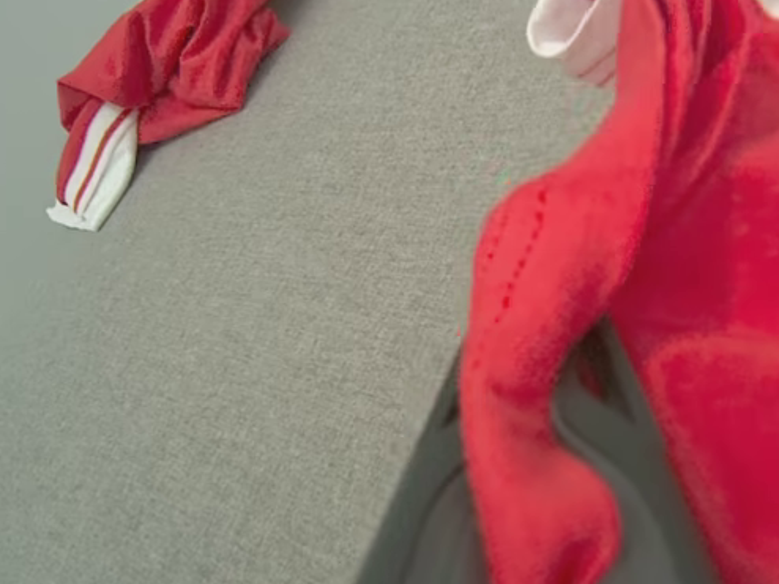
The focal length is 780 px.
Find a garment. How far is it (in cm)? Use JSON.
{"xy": [164, 76], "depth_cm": 39.6}
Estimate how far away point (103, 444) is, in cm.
29.7
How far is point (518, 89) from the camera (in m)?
0.260
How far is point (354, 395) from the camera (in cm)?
22.7
